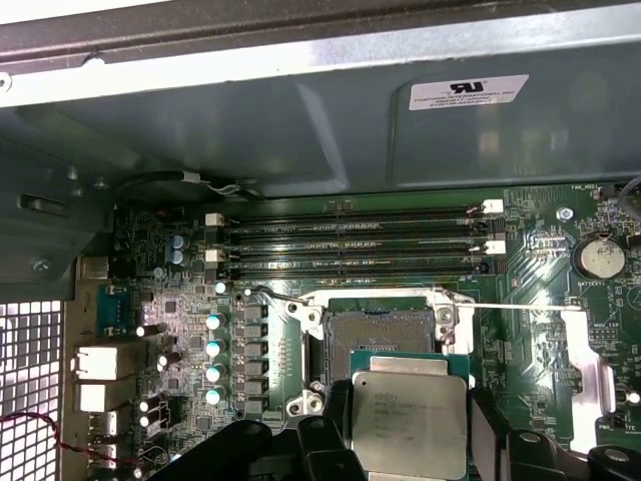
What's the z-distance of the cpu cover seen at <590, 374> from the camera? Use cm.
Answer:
15.8 centimetres from the camera.
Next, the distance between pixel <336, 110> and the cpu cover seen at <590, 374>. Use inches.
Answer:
Close to 5.7 inches.
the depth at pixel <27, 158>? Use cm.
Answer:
Pixel <27, 158> sits about 15.4 centimetres away.
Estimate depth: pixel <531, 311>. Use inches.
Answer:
It's about 8.3 inches away.
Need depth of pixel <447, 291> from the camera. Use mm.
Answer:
About 215 millimetres from the camera.
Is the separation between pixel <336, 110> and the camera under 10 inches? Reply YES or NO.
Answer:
YES
